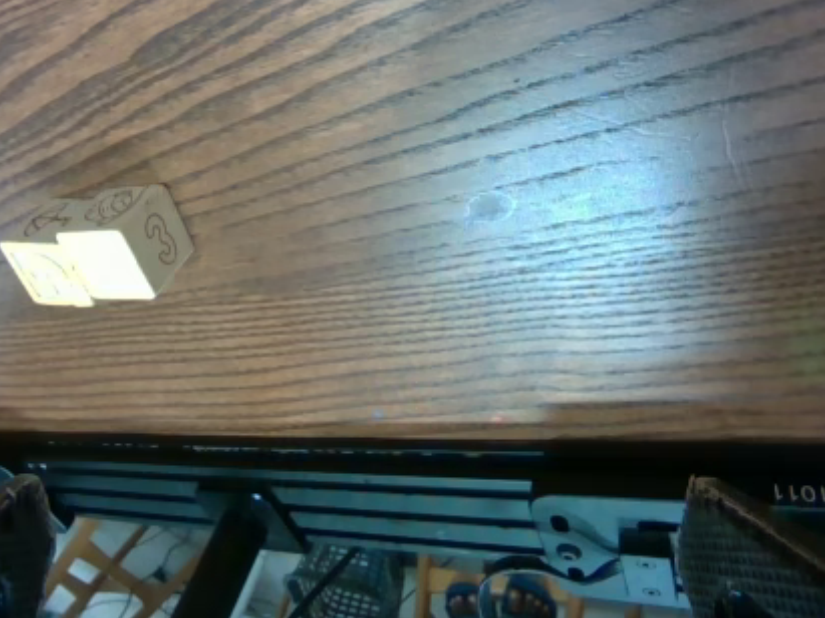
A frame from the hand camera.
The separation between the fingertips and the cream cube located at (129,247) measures 6.0 in.
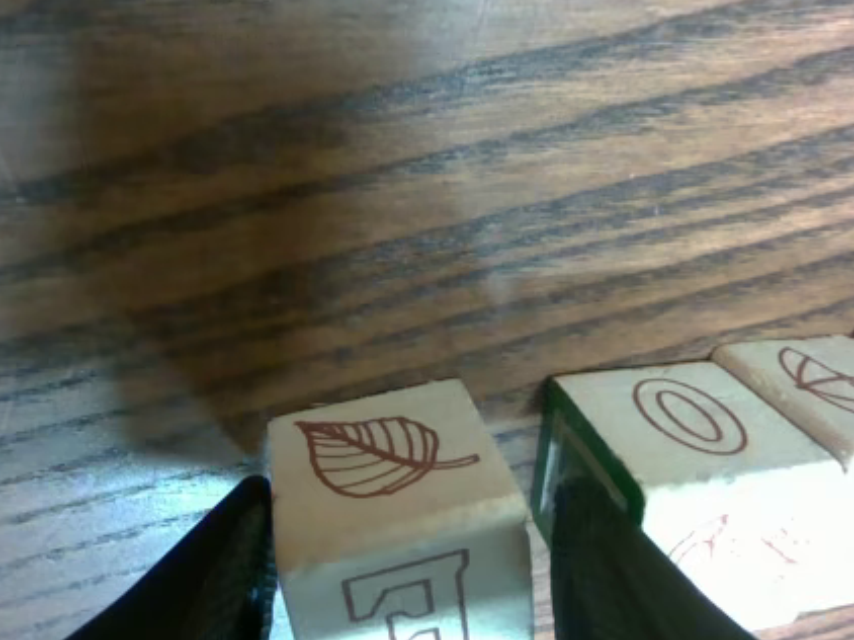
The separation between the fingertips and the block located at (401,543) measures 0.8 in.
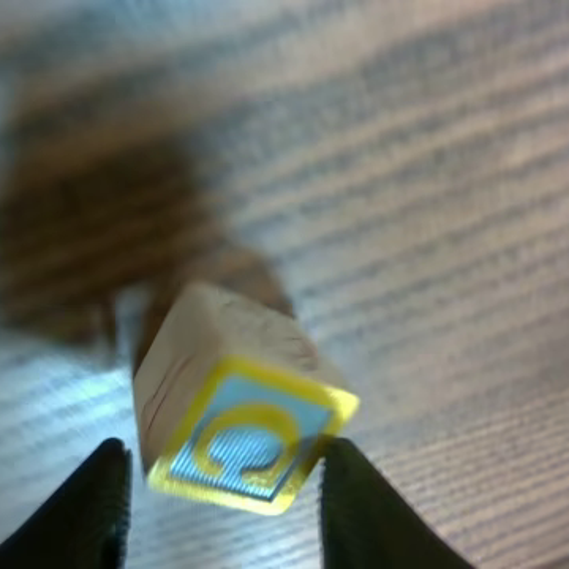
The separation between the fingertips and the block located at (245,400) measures 0.7 in.
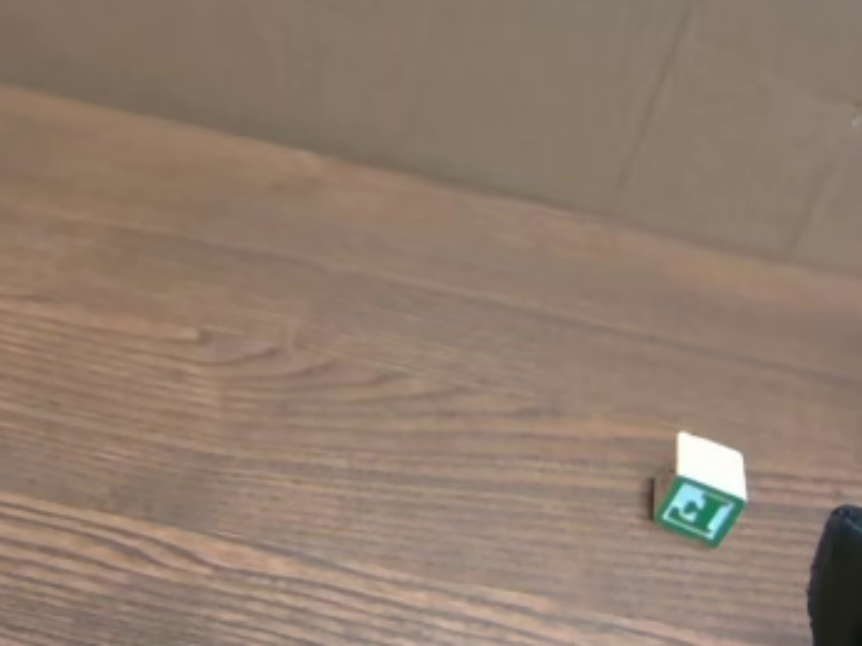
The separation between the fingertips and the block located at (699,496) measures 11.1 in.
